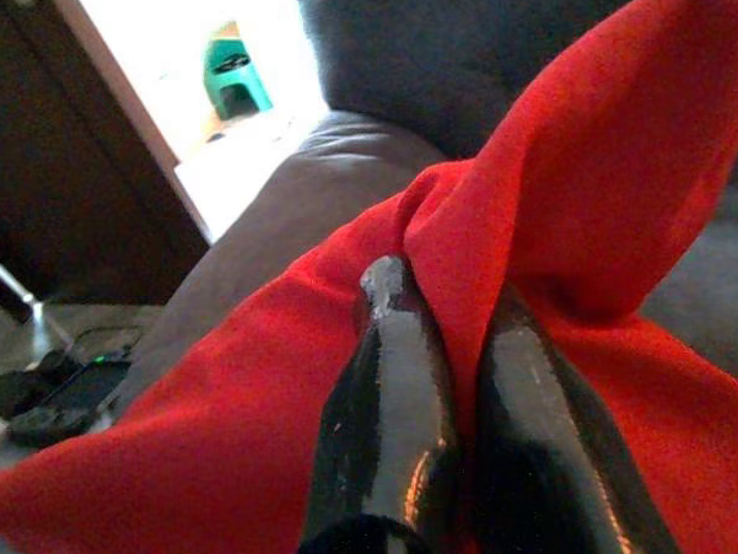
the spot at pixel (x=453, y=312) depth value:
68 mm
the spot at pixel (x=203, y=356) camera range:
127 mm
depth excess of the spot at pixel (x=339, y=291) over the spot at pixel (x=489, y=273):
48 mm
